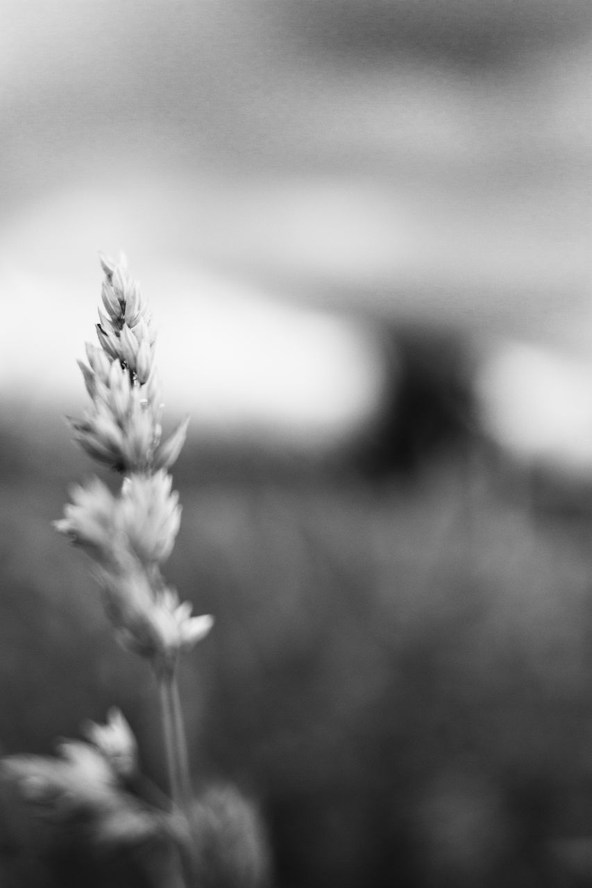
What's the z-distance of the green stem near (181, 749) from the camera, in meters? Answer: 0.141 m
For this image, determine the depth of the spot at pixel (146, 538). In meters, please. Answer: 0.140 m
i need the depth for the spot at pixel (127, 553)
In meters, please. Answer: 0.139 m
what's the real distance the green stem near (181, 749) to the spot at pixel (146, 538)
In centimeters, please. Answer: 2.8 cm
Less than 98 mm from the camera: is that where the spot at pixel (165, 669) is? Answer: nope
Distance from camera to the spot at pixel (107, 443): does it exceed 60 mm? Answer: yep
